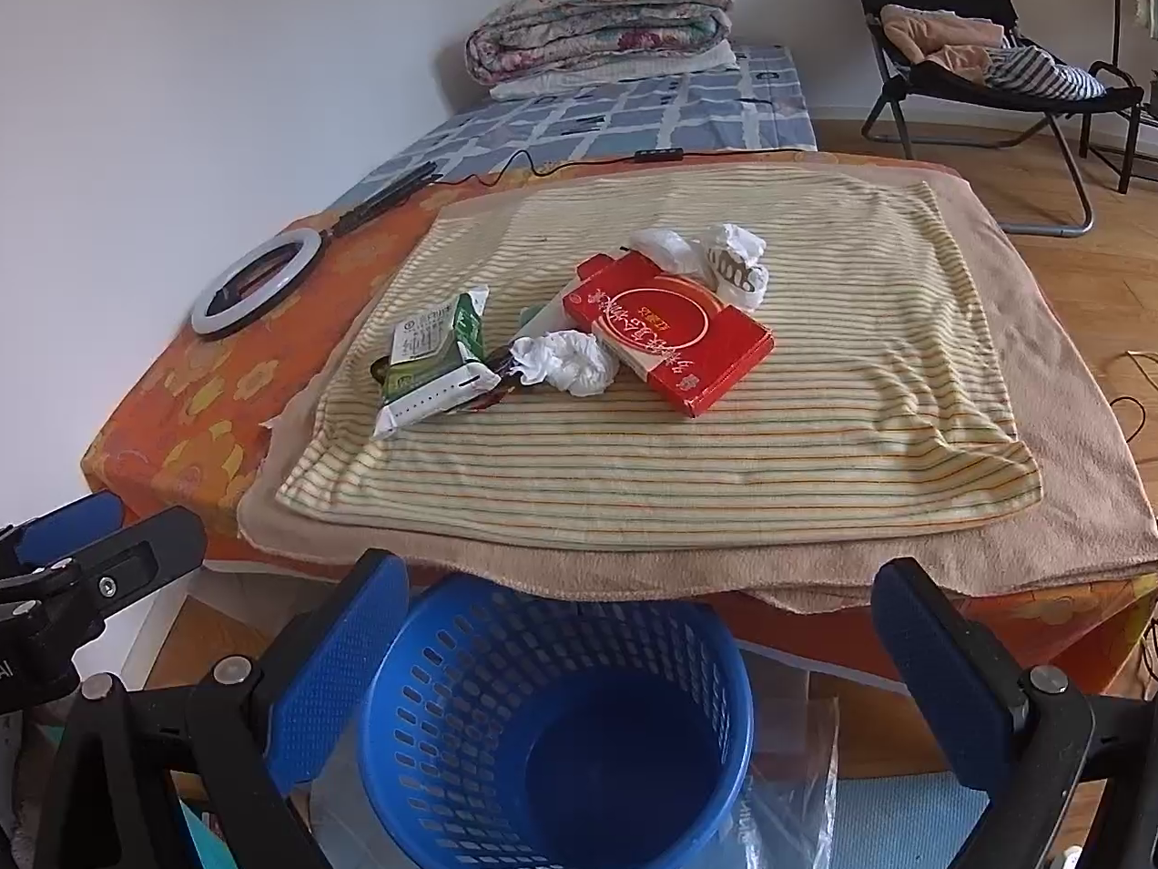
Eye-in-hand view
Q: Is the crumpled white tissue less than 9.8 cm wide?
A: yes
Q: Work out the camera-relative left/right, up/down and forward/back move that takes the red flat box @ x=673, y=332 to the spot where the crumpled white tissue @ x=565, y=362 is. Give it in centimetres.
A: 7.2 cm to the left, 1.9 cm down, 1.1 cm forward
